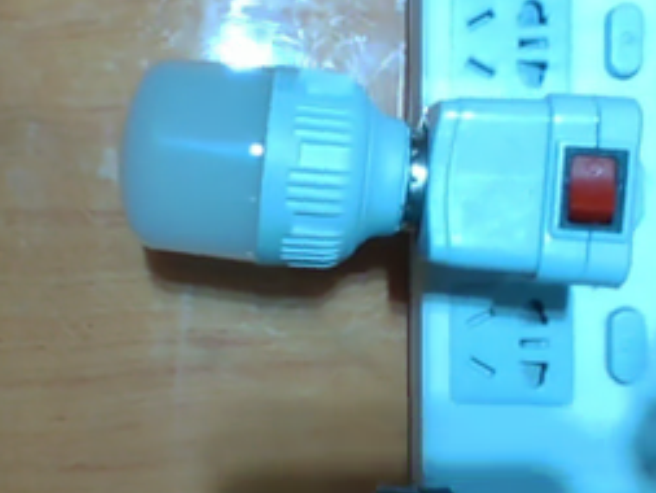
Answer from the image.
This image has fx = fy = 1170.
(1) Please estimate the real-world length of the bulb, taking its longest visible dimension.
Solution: 6.8 cm
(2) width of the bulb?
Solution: 4.5 cm
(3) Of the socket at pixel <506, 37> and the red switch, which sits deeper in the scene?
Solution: the socket
